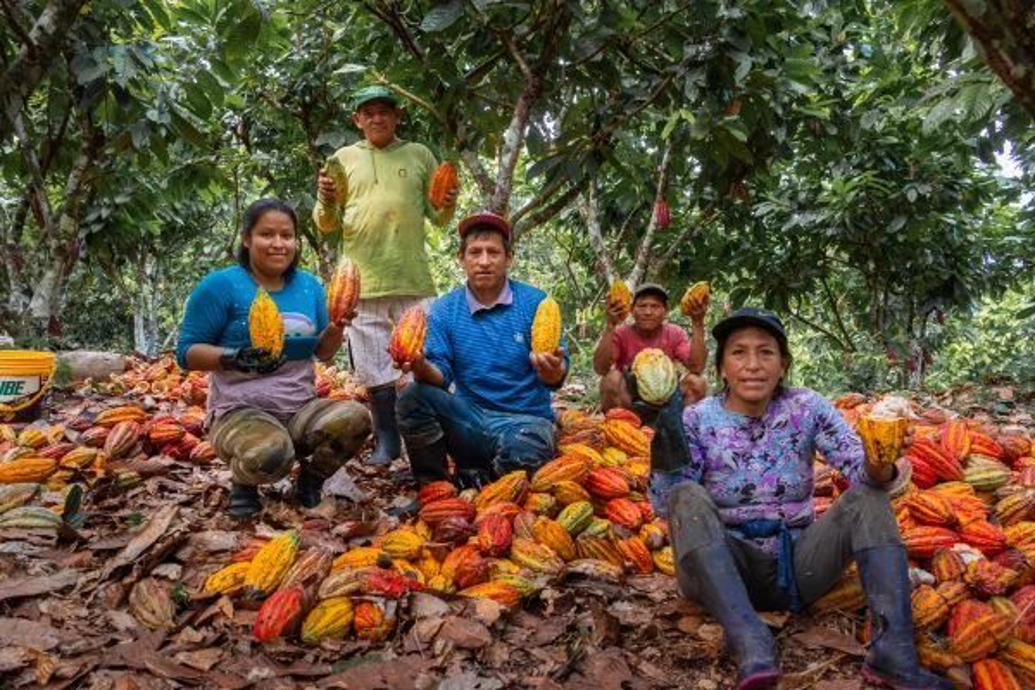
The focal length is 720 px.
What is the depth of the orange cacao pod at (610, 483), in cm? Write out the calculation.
Opposite edges: (584, 484), (630, 484)
Real size ≈ 17.6 cm
Apparent size = 630 - 584 = 46 px
Distance from the camera = focal length · real size / apparent size = 720 · 17.6 / 46 = 275.5 cm
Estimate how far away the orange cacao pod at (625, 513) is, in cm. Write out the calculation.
Opposite edges: (603, 513), (642, 513)
Real size ≈ 13.9 cm
Apparent size = 642 - 603 = 39 px
Distance from the camera = focal length · real size / apparent size = 720 · 13.9 / 39 = 256.6 cm
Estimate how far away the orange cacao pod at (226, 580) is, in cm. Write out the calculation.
Opposite edges: (202, 591), (250, 565)
Real size ≈ 15.3 cm
Apparent size = √((250 - 202)² + (591 - 565)²) = 55 px
Distance from the camera = focal length · real size / apparent size = 720 · 15.3 / 55 = 200.3 cm
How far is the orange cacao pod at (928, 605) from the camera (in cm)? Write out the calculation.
Opposite edges: (930, 586), (930, 630)
Real size ≈ 11.7 cm
Apparent size = 630 - 586 = 44 px
Distance from the camera = focal length · real size / apparent size = 720 · 11.7 / 44 = 191.5 cm
